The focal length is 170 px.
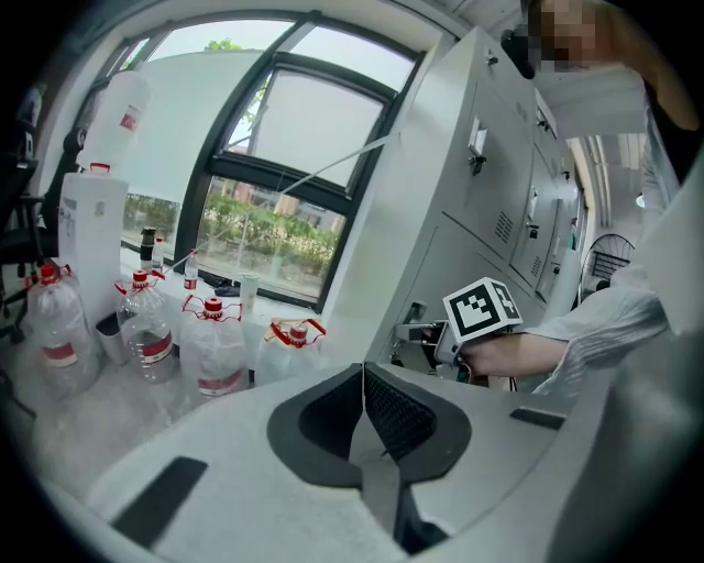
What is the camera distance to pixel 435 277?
0.314m

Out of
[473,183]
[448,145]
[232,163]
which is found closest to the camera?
[448,145]

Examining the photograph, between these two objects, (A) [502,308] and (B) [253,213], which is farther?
(B) [253,213]

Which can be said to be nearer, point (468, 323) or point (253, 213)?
point (468, 323)

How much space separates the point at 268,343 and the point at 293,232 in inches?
25.31

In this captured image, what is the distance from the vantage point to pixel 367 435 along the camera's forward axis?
1.281 feet

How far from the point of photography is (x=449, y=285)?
0.328 meters

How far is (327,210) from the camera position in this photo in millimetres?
908

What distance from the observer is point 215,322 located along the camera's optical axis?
462 millimetres

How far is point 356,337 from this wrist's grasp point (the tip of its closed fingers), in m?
0.299

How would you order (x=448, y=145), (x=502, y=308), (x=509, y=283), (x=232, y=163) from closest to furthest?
(x=502, y=308) < (x=448, y=145) < (x=509, y=283) < (x=232, y=163)

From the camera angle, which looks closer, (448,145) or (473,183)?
(448,145)

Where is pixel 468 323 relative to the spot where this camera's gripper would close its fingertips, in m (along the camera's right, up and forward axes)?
(0.126, 0.003, 0.068)

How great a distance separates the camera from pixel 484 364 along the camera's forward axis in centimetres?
17.4

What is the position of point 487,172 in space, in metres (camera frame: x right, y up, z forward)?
(0.291, 0.248, 0.275)

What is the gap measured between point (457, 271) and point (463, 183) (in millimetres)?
182

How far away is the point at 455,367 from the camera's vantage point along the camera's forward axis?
193 millimetres

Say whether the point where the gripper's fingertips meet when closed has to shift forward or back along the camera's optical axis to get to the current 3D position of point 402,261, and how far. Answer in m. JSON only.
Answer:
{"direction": "forward", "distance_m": 0.197}

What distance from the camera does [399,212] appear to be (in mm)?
372

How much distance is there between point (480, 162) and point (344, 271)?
2.315 ft

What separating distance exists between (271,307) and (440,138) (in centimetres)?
99.9

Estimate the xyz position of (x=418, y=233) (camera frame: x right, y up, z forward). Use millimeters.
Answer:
(108, 87, 281)

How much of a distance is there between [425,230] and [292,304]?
91.1 centimetres

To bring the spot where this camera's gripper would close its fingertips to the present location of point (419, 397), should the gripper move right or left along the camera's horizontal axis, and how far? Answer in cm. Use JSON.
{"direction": "right", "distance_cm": 1.8}

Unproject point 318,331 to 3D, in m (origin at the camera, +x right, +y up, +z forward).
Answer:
(-0.158, -0.198, 0.643)

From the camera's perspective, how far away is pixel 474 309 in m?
0.178

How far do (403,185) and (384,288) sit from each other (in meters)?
0.284
